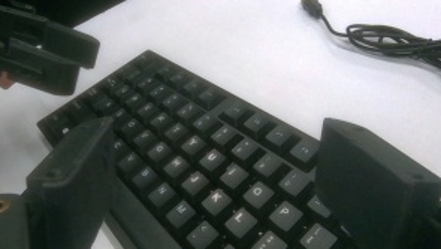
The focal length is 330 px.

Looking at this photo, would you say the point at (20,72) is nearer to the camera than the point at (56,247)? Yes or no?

No.

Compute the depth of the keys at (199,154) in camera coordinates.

8.4 inches.

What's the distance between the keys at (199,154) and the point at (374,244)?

5.6 inches.

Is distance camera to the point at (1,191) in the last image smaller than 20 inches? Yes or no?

Yes.

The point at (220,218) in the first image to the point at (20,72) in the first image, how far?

5.7 inches.

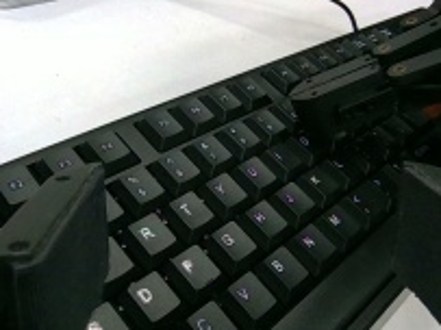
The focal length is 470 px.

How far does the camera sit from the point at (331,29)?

14.0 inches.

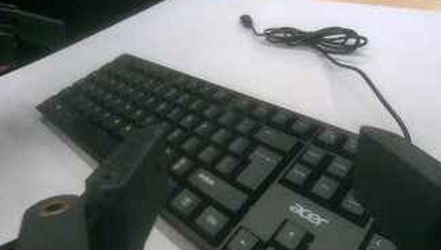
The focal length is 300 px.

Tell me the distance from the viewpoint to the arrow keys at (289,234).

6.4 inches.

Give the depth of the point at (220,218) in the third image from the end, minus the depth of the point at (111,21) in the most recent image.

-16.2 inches.

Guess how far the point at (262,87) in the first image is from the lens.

11.1 inches.

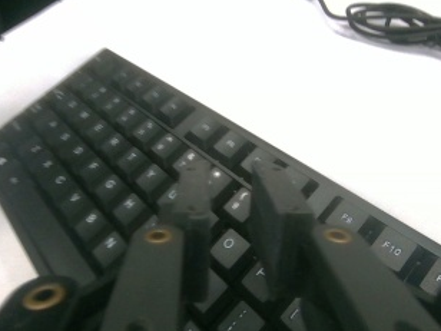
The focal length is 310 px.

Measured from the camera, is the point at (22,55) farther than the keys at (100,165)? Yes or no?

Yes.

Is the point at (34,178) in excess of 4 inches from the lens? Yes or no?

Yes.

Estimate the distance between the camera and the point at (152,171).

6.4 inches.

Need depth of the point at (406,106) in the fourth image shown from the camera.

7.3 inches.

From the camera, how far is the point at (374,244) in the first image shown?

3.1 inches.

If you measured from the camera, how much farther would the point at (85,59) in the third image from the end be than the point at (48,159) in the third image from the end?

3.2 inches.

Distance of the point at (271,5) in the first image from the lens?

15.1 inches.

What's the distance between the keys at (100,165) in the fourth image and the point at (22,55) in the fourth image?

8.5 inches.

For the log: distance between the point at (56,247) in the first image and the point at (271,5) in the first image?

14.6 inches.

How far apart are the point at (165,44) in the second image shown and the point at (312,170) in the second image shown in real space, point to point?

5.0 inches.

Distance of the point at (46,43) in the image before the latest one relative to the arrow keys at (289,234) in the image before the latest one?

10.9 inches.

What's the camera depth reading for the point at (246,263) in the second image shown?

6.8 inches.

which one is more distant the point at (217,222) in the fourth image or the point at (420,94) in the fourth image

The point at (420,94) in the fourth image.

